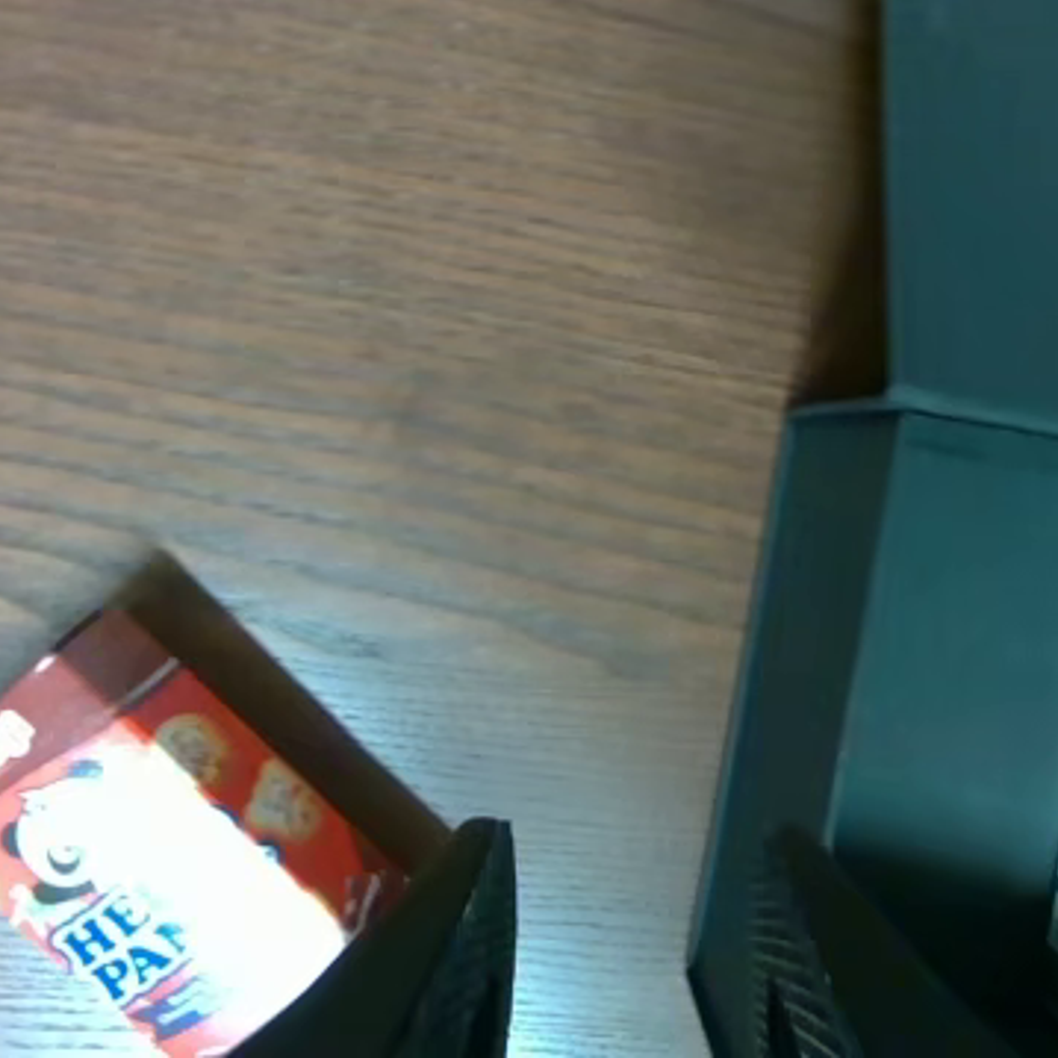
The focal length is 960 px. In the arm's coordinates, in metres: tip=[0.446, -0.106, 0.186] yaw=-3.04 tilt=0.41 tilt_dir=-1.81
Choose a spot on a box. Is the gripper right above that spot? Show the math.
Box: pixel (107, 806)
Spot straight below the gripper: (530, 595)
Error right in the picture ≈ -0.107 m
Error up in the picture ≈ -0.046 m
Picture right, in the arm's axes = (cos(yaw), sin(yaw)) = (cos(-3.04), sin(-3.04)) = (-0.995, -0.101)
Picture up, in the arm's axes = (-sin(yaw), cos(yaw)) = (0.101, -0.995)
Move = error right × picture right + error up × picture up = -0.107 × (-0.995, -0.101) + (-0.046) × (0.101, -0.995) = (0.102, 0.057) m
Target = tip + move = (0.446, -0.106) + (0.102, 0.057) = (0.548, -0.049) m
Distance to move = √(0.102² + 0.057²) = 0.117 m
Lined up (within 0.02 m)? 0.117 ≥ 0.02, so no
